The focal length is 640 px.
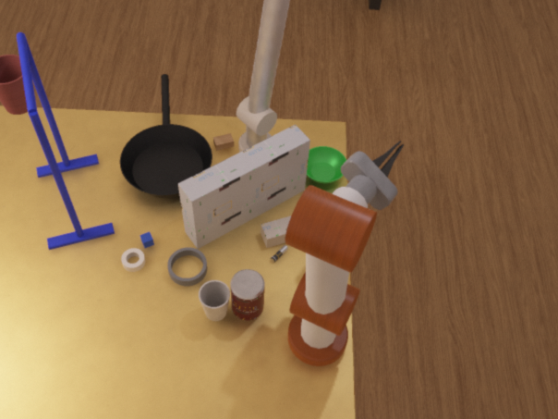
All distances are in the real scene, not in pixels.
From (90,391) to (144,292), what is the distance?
0.824 ft

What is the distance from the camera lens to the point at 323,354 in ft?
4.492

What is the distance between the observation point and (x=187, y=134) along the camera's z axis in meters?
1.725

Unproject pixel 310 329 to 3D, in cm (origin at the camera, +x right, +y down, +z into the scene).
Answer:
(6.5, 24.7, 132.1)

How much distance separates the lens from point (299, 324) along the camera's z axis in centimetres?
140.8

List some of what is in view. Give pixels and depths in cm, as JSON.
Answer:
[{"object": "cup", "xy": [5, 74], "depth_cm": 135.5}, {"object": "can", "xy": [248, 294], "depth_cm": 136.1}, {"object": "bowl", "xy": [324, 164], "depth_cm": 171.4}]

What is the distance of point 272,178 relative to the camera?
5.009ft

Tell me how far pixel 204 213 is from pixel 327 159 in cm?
42.1

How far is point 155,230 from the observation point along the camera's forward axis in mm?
1576

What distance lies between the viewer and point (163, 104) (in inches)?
68.90

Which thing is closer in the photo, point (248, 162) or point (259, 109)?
point (248, 162)

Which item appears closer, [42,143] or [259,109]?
[42,143]

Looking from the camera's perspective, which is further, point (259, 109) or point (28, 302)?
point (259, 109)

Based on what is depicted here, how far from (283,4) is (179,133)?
0.509m

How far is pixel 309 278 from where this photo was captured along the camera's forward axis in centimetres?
111.3

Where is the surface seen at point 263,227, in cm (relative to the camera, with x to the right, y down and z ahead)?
(-3.7, 4.4, 154.4)

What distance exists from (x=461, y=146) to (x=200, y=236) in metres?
1.481

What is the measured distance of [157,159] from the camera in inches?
67.03
